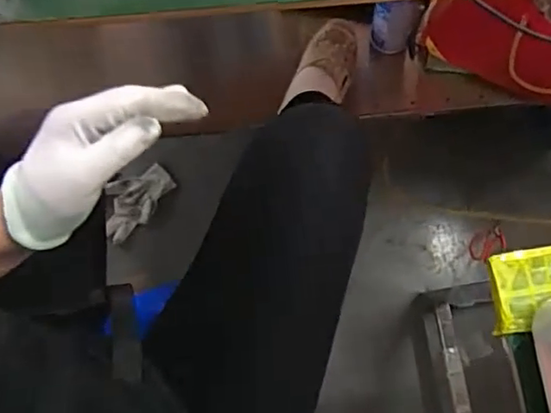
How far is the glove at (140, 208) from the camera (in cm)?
123.2
